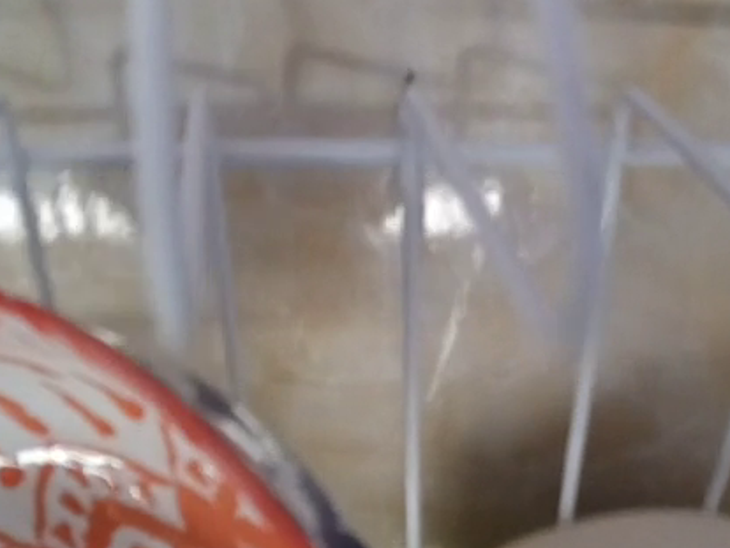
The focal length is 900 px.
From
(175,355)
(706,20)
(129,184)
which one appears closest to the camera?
(706,20)

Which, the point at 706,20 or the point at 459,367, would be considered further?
the point at 459,367

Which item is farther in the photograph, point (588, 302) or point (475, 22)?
point (588, 302)

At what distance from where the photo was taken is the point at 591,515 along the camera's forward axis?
0.665ft

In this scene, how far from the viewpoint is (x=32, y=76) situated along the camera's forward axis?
150mm

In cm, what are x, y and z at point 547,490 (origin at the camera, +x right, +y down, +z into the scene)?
(4.1, 4.9, 19.9)

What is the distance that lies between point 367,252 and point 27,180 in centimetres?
6.5

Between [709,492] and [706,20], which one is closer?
[706,20]

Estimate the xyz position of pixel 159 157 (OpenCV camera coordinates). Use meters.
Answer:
(-0.036, -0.020, 0.157)

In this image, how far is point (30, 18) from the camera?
14.4 centimetres

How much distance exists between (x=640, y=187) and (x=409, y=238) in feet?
0.139

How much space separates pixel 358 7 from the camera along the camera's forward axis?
0.457ft

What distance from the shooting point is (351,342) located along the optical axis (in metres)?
0.178

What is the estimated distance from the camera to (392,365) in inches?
7.13

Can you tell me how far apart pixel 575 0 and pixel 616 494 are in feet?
0.378

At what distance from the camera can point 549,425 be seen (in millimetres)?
187

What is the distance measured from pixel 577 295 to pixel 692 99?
0.044 metres

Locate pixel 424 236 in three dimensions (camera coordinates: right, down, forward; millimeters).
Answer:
(11, -7, 163)

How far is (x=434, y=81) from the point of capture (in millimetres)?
146

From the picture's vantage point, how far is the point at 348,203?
0.525 feet

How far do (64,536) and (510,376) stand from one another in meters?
0.099

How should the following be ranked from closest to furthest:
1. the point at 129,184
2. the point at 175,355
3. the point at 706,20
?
1. the point at 706,20
2. the point at 129,184
3. the point at 175,355
